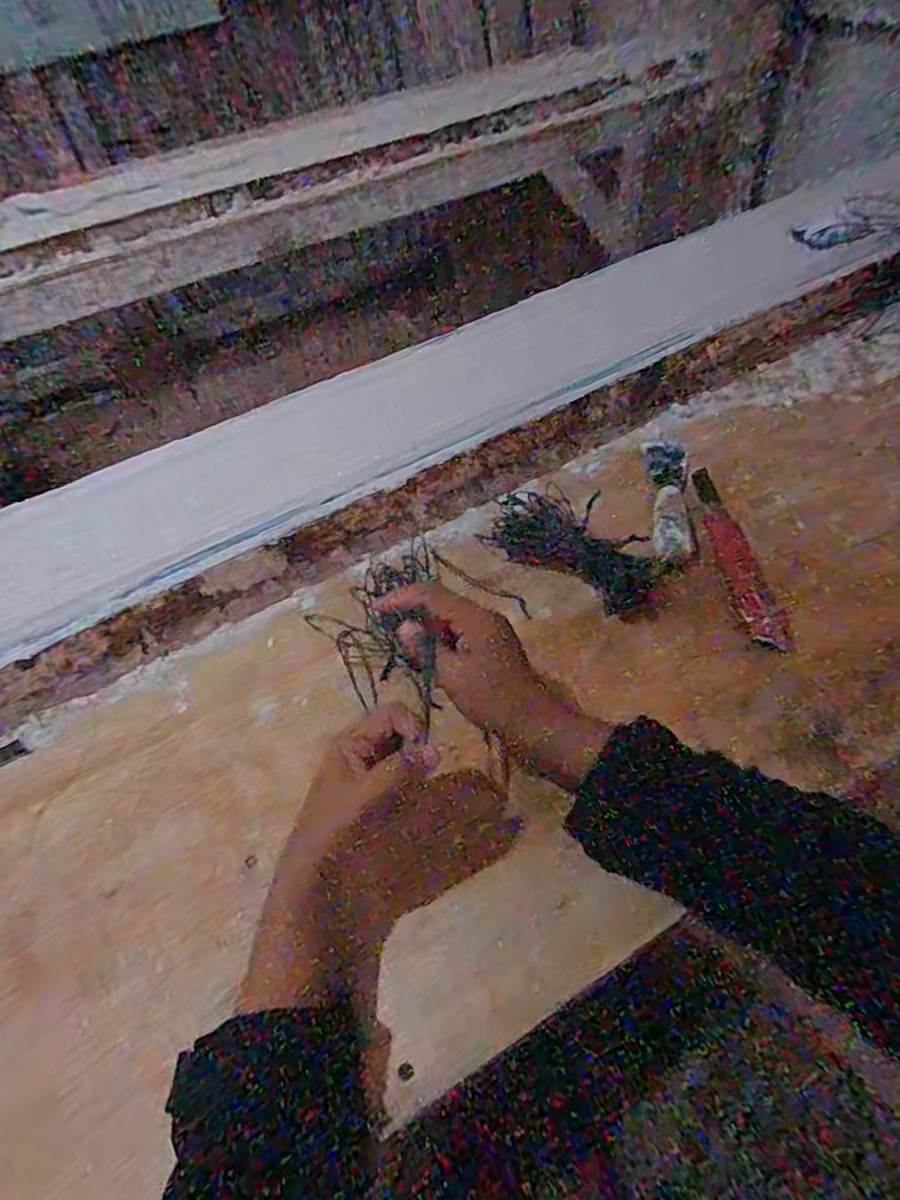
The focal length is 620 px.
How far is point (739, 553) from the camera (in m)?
0.520
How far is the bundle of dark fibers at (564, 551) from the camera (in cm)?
53.7
